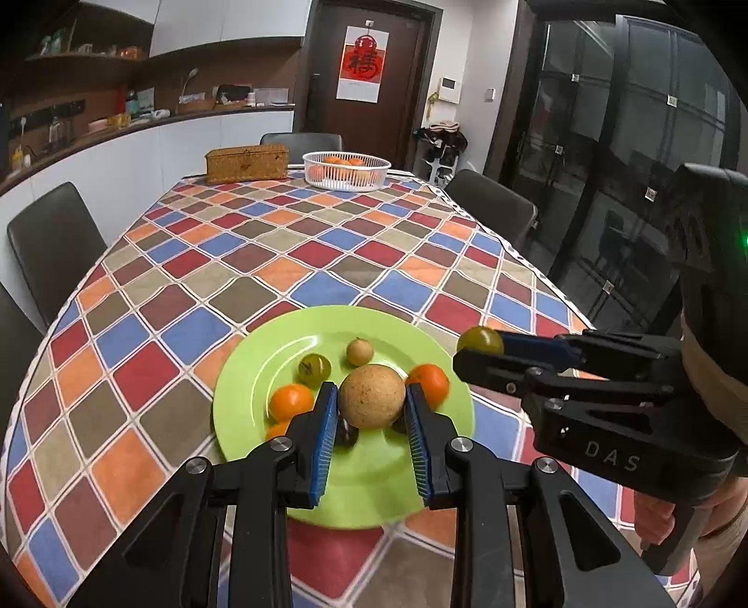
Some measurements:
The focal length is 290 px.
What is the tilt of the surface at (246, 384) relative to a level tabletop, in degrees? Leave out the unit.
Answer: 19
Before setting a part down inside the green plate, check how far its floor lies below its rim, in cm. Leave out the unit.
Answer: 1.5
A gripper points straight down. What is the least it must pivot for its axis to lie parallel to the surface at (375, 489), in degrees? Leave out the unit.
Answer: 69
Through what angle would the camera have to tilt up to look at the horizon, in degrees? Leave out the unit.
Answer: 37
